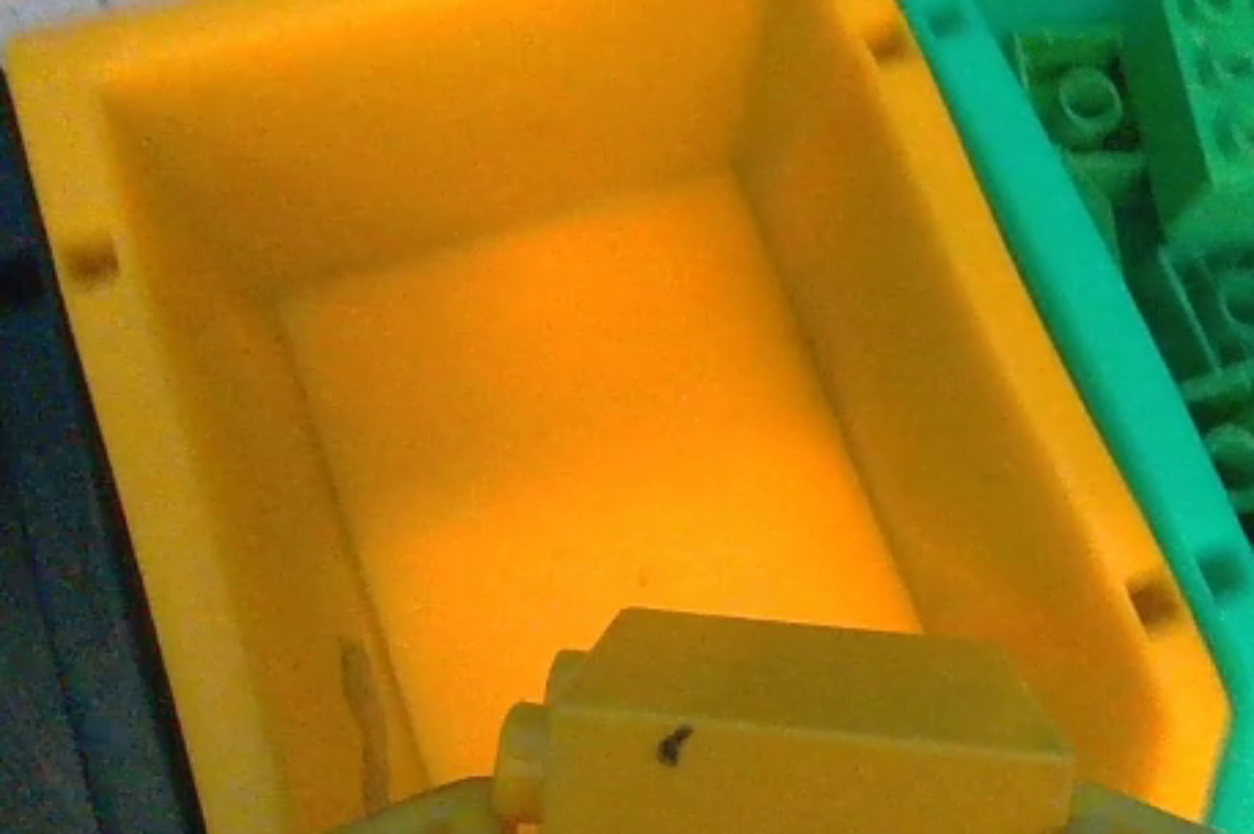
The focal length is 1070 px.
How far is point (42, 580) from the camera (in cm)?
12.5
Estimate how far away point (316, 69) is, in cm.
15.1
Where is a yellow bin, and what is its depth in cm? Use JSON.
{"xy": [544, 278], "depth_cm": 22.0}
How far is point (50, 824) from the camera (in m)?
0.185
